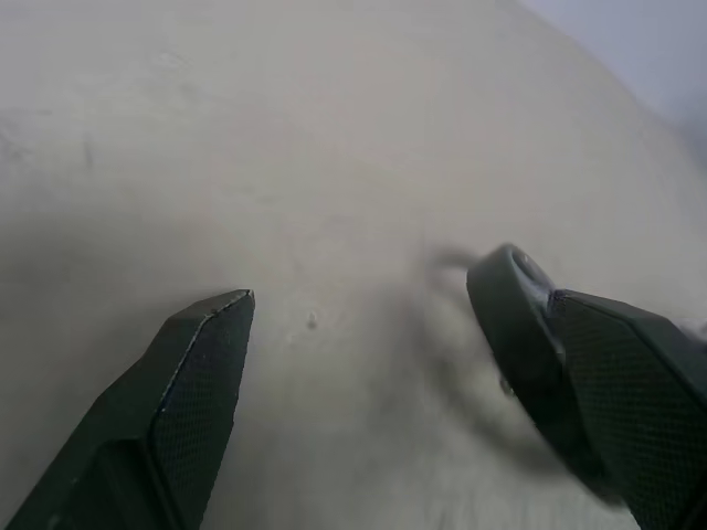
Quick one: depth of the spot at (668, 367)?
Estimated at 6.2 cm.
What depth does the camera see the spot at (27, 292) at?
Roughly 8.0 cm.
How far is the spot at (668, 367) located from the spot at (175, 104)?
I'd say 12.9 cm.
